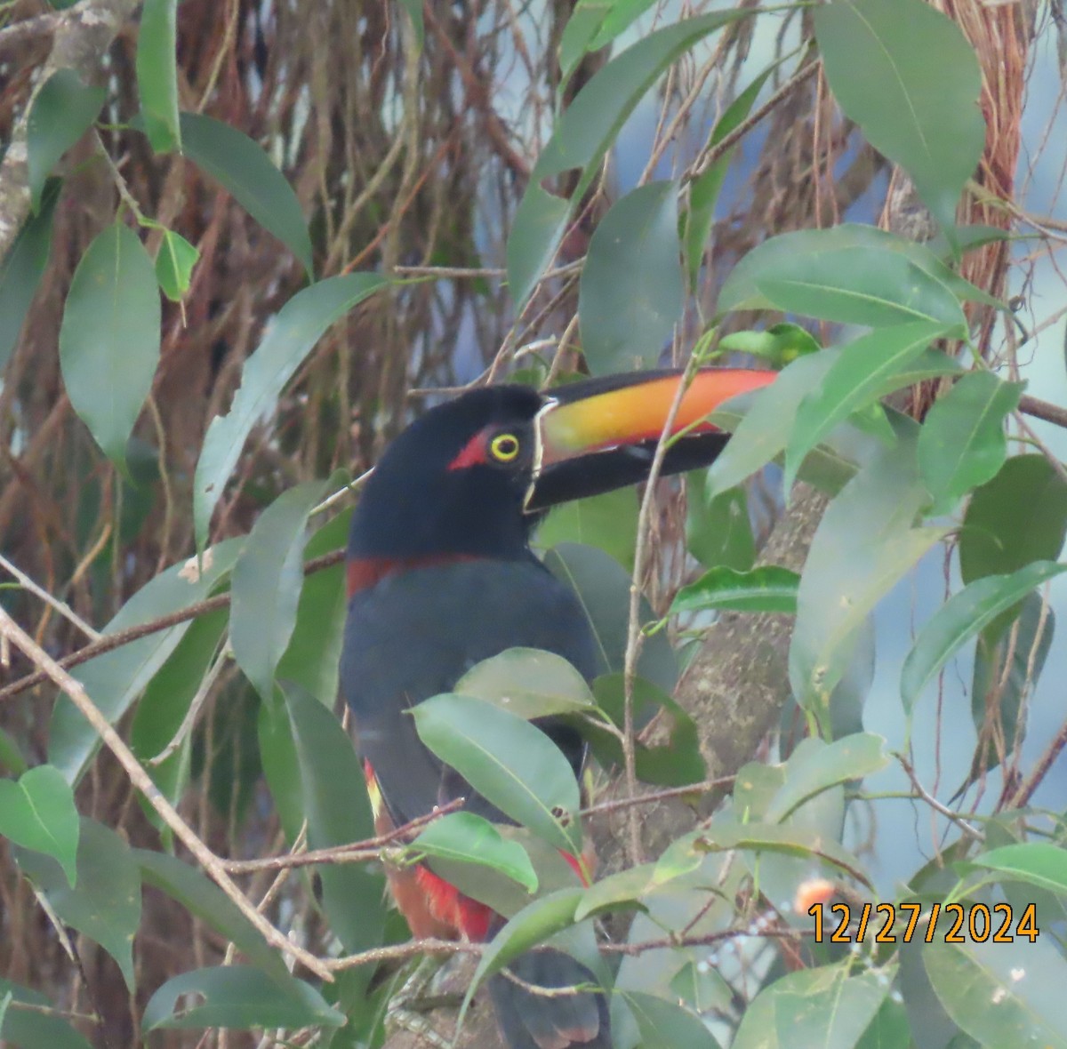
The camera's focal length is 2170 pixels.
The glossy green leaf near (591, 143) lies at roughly 87.3 cm from the camera.
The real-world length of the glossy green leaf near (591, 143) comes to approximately 13.5 cm.
